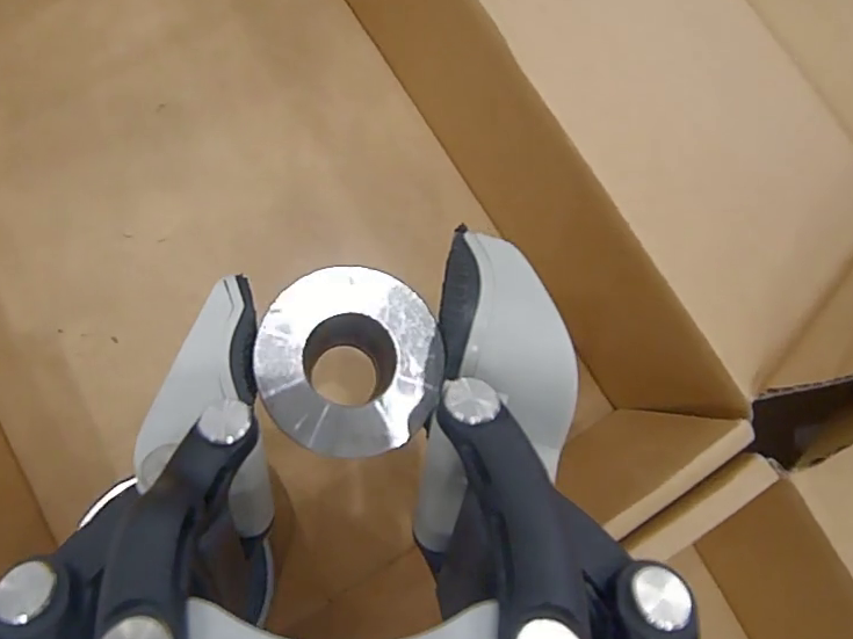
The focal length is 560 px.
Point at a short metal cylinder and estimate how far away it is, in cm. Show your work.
Pixel: (311, 307)
Opposite edges: (349, 267), (349, 457)
Apparent span = 457 - 267 = 190 px
Actual span: about 3.8 cm
Depth = focal length * actual span / apparent span = 560 * 3.8 / 190 = 11.2 cm
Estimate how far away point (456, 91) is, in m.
0.201
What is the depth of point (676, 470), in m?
0.142
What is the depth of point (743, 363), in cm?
15.1
